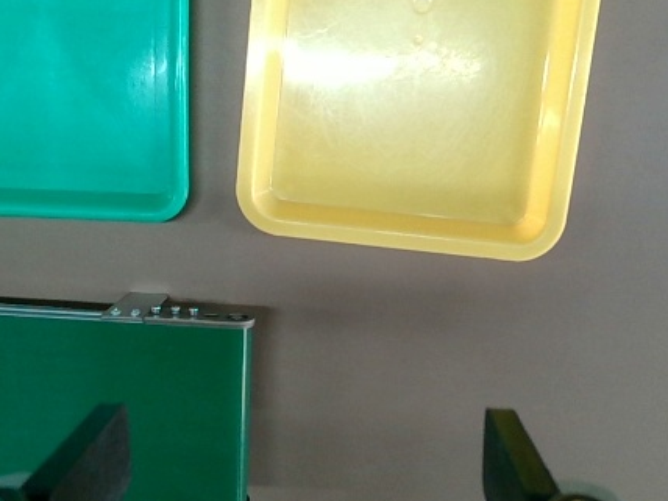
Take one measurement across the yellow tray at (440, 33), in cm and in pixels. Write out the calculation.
Actual size ≈ 26.1 cm
Endpoints: (252, 17), (591, 46)
Size in pixels = √((591 - 252)² + (46 - 17)²) = 340 px
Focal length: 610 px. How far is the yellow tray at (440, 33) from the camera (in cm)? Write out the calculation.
Distance from the camera = focal length · actual size / size in pixels = 610 · 26.1 / 340 = 46.8 cm
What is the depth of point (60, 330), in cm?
45.6
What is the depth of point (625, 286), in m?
0.518
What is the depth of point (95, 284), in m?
0.524
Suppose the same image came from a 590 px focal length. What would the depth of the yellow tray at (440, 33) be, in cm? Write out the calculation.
Distance from the camera = focal length · actual size / size in pixels = 590 · 26.1 / 340 = 45.3 cm
